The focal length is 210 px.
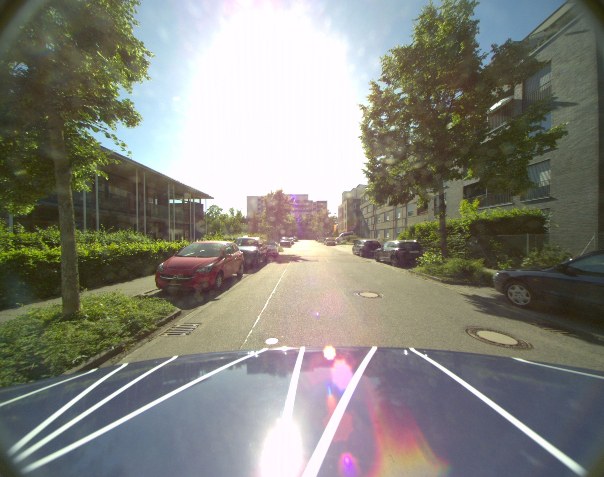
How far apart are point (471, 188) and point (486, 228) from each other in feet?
37.0

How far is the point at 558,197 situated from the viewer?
39.5 feet

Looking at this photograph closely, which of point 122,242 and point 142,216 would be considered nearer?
point 122,242

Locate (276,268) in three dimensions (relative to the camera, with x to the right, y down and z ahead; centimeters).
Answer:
(-148, 154, 1191)

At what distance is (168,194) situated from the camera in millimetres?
19806

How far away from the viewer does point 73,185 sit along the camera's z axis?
3504mm

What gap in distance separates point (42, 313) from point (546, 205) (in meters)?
22.1

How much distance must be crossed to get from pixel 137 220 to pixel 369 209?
140 feet

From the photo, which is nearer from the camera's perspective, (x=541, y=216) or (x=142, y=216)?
(x=541, y=216)

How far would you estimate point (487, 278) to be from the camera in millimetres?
7135

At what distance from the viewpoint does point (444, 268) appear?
7750 millimetres

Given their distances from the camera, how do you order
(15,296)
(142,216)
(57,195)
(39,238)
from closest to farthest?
(57,195), (15,296), (39,238), (142,216)

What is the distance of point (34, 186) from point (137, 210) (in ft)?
50.3

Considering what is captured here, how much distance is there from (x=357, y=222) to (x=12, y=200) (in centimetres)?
6354

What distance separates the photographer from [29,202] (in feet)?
11.4

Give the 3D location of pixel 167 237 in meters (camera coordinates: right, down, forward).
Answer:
(-15.15, -0.39, 23.66)

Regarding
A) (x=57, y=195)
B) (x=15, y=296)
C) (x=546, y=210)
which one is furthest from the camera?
(x=546, y=210)

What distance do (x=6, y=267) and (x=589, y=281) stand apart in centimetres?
1160

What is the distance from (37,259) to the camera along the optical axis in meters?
5.14

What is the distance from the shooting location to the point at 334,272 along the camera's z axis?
33.3 feet

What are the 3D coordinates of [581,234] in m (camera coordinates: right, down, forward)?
(14.60, -0.35, 11.10)

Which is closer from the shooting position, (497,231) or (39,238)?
(39,238)

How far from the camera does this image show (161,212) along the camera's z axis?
1973cm
